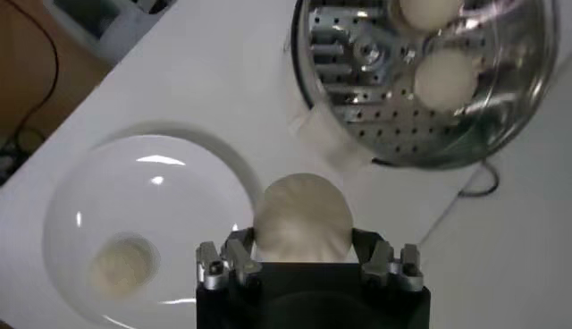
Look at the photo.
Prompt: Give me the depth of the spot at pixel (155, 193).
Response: 0.470 meters

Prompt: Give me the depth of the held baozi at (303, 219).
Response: 0.222 meters

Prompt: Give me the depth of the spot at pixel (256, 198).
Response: 0.501 meters

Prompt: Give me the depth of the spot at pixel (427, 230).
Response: 0.555 meters

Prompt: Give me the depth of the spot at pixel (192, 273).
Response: 0.490 meters

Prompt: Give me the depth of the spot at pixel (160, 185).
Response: 0.470 meters

